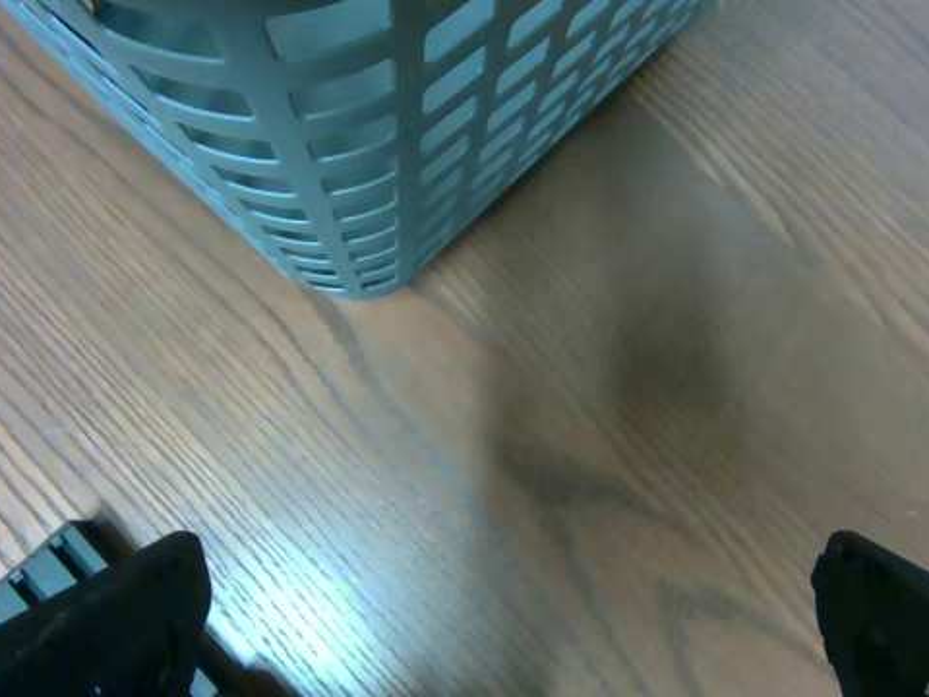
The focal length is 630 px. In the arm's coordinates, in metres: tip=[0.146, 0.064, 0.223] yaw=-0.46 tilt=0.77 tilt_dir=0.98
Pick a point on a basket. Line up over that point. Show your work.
Basket: at (345, 117)
Spot straight below the gripper: (443, 555)
Gap right in the image: about -0.038 m
Gap up in the image: about 0.107 m
Image right, in the arm's axes = (cos(yaw), sin(yaw)) = (cos(-0.46), sin(-0.46)) = (0.896, -0.444)
Image up, in the arm's axes = (-sin(yaw), cos(yaw)) = (0.444, 0.896)
Move = gap right * image right + gap up * image up = -0.038 * (0.896, -0.444) + 0.107 * (0.444, 0.896) = (0.013, 0.113) m
Goal = tip + move = (0.146, 0.064) + (0.013, 0.113) = (0.159, 0.177) m
Length of the move = sqrt(0.013^2 + 0.113^2) = 0.114 m
Lined up already (within 0.02 m)? 0.114 >= 0.02, so no
